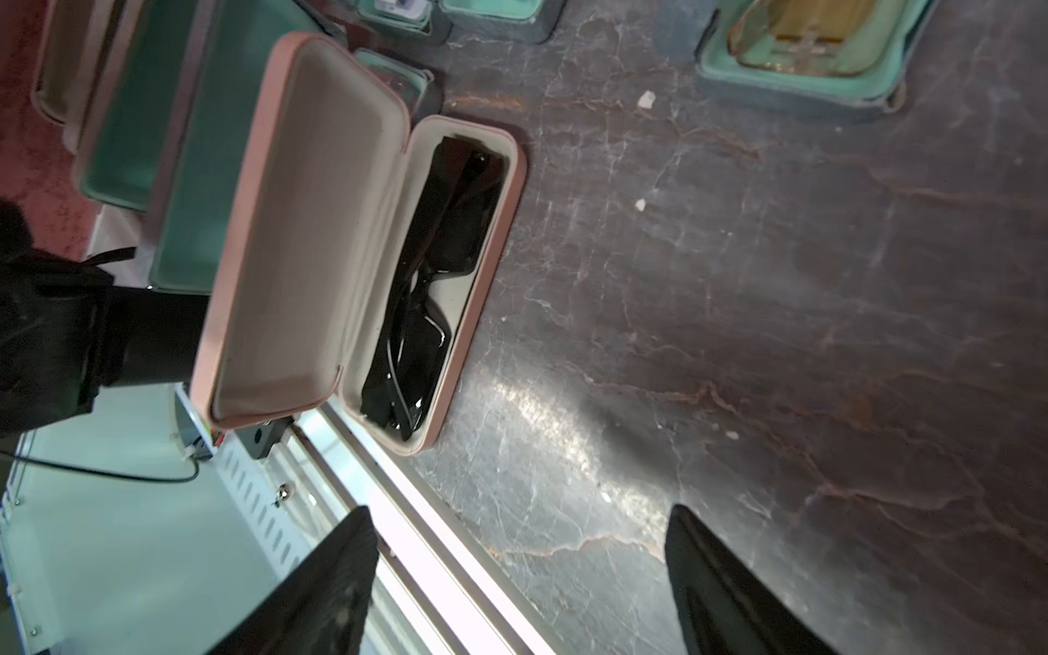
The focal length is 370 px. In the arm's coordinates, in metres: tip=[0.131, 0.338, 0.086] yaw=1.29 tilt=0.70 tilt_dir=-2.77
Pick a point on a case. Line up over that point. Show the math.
Case: at (336, 158)
Going straight down, the gripper lands at: (598, 456)
Gap right in the picture ≈ -0.111 m
Gap up in the picture ≈ 0.129 m
Picture right, in the arm's axes = (cos(yaw), sin(yaw)) = (cos(1.29), sin(1.29)) = (0.277, 0.961)
Picture up, in the arm's axes = (-sin(yaw), cos(yaw)) = (-0.961, 0.277)
Move = gap right × picture right + gap up × picture up = -0.111 × (0.277, 0.961) + 0.129 × (-0.961, 0.277) = (-0.155, -0.071) m
New position = tip + move = (0.131, 0.338) + (-0.155, -0.071) = (-0.024, 0.267) m
Distance to move = √((-0.155)² + (-0.071)²) = 0.170 m
Lined up already (within 0.02 m)? 0.170 ≥ 0.02, so no
